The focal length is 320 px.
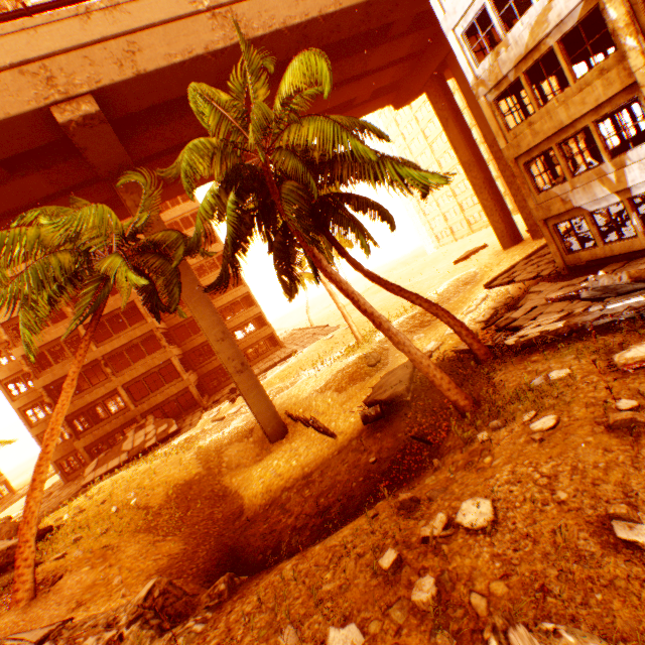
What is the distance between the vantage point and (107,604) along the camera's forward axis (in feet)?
25.9

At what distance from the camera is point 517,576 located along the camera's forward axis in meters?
3.50

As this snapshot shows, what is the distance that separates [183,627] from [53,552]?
8497 millimetres

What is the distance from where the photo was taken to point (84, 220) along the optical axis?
7461 millimetres

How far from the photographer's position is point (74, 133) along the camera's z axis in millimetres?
13422

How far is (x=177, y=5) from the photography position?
13.7 metres

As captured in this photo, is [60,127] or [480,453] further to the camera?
[60,127]

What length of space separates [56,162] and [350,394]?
62.2 feet

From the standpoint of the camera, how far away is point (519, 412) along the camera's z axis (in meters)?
6.72

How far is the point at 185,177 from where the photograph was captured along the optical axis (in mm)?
8320

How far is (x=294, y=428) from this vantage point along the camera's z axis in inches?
730

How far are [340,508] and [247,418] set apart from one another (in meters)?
13.4

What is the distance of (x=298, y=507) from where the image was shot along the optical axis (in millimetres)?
10812

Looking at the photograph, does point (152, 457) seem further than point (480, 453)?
Yes

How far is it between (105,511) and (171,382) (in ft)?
53.3

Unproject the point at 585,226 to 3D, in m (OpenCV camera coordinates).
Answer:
(16.78, -6.15, 20.61)

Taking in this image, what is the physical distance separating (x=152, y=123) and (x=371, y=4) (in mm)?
12930

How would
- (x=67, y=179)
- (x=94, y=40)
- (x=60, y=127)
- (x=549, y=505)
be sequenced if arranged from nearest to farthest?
(x=549, y=505), (x=94, y=40), (x=60, y=127), (x=67, y=179)

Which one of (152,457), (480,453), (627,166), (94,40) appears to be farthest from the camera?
(152,457)

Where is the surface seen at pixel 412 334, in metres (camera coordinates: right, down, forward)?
(6.21, 0.80, 22.19)

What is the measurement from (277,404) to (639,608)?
19.8 m

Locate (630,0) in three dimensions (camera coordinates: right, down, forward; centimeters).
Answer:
(885, -925, 927)

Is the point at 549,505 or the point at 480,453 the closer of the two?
the point at 549,505
